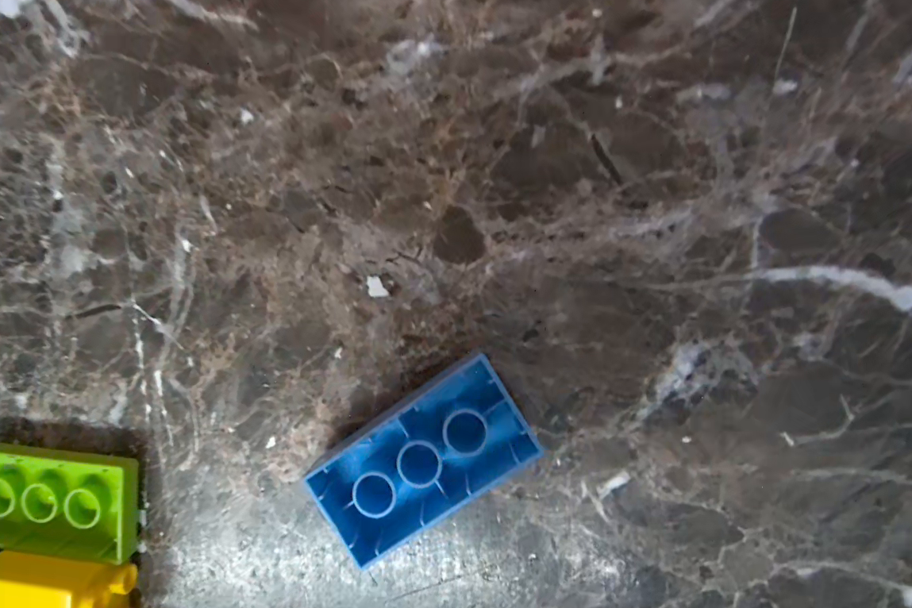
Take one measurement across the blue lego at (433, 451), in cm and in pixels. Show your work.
Real size ≈ 6.4 cm
Edge pixels: (328, 520), (512, 400)
Size in pixels = √((512 − 328)² + (520 − 400)²) = 220 px
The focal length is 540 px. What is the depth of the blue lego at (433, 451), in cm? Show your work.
Distance = focal length × real size ÷ size in pixels = 540 × 6.4 ÷ 220 = 15.7 cm
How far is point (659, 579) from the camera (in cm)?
17.0
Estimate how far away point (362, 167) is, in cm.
17.3
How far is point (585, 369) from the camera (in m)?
0.17
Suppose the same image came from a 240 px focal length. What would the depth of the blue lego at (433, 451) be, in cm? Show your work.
Distance = focal length × real size ÷ size in pixels = 240 × 6.4 ÷ 220 = 7.0 cm
